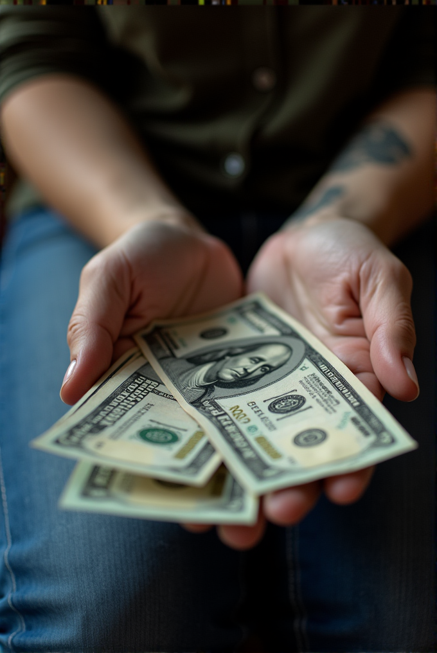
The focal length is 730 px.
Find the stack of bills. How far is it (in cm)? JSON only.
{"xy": [217, 420], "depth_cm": 33.1}
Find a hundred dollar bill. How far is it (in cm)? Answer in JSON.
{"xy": [270, 396], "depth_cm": 34.5}
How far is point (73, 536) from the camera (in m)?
0.339
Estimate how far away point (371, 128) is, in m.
0.484
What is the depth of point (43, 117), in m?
0.460
